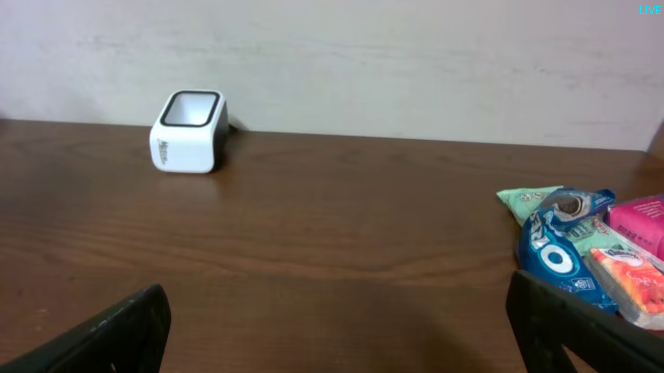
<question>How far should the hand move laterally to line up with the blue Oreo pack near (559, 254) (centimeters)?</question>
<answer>21.0 right</answer>
